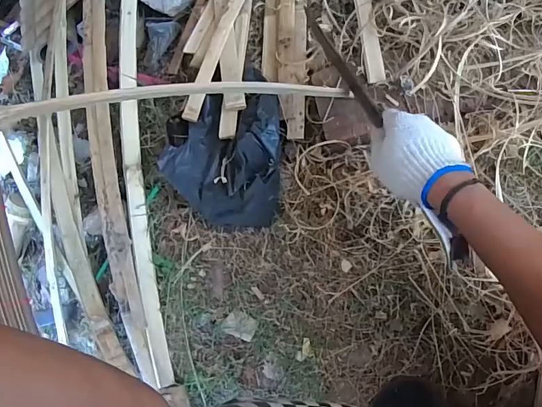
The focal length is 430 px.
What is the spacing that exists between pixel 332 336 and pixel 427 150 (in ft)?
1.035

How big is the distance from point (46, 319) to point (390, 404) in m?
0.722

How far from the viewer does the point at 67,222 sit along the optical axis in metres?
0.718

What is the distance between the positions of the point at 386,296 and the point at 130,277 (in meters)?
0.410

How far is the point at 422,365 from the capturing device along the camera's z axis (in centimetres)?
54.7

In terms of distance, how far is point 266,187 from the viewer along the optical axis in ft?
1.999

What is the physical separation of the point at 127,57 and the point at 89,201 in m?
0.285

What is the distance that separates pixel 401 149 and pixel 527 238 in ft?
0.510

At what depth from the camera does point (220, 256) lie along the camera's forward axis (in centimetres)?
66.2

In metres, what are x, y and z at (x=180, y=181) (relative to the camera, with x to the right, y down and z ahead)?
(-0.140, -0.036, 0.658)

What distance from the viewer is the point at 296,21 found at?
651 millimetres

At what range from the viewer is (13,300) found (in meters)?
0.632

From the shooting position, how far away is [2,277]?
628 mm

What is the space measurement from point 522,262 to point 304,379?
39.1 centimetres

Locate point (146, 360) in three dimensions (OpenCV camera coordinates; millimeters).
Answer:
(-219, 257, 677)

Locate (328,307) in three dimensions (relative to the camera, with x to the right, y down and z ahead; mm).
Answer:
(81, 148, 598)

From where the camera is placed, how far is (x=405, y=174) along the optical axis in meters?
0.411

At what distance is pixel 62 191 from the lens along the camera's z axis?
746mm
